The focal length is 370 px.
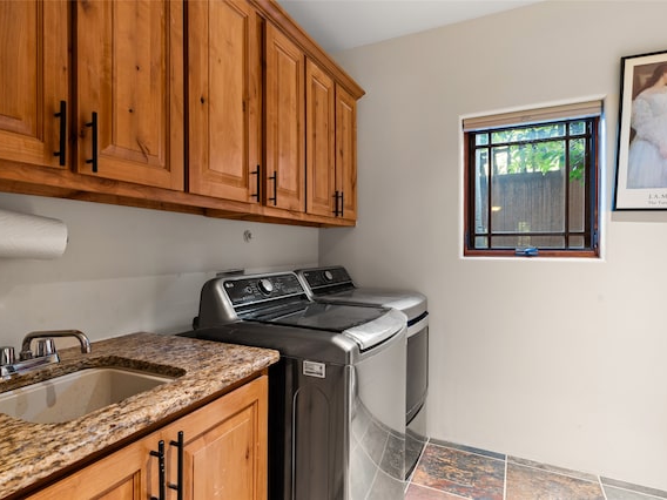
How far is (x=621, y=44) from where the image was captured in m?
1.97

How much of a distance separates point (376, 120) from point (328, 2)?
75 cm

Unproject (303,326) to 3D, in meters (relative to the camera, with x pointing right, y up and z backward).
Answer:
(-0.11, -0.28, -1.37)

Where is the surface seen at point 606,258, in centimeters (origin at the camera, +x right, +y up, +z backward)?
(144, -5, -201)

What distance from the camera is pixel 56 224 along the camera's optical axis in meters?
1.08

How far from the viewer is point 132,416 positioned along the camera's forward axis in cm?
75

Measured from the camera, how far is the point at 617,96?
6.50ft

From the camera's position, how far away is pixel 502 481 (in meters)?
1.99

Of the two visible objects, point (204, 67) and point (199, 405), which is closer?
point (199, 405)

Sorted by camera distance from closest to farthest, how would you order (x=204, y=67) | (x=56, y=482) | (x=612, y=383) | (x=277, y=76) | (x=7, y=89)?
(x=56, y=482), (x=7, y=89), (x=204, y=67), (x=277, y=76), (x=612, y=383)

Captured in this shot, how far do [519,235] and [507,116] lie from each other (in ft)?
2.36

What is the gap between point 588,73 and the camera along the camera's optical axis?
203cm

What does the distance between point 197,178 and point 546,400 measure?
7.16 feet

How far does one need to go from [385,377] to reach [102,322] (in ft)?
3.56

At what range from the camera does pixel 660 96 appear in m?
1.88

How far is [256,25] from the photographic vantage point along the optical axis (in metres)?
1.58

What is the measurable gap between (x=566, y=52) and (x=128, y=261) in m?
2.44

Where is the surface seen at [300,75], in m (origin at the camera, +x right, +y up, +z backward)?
(-0.17, 0.88, -1.89)

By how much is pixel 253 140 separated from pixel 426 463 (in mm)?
1988

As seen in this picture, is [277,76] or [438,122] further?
[438,122]

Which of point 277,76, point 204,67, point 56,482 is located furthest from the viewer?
point 277,76

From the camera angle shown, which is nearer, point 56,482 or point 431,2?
point 56,482

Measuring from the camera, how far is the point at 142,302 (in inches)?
58.5
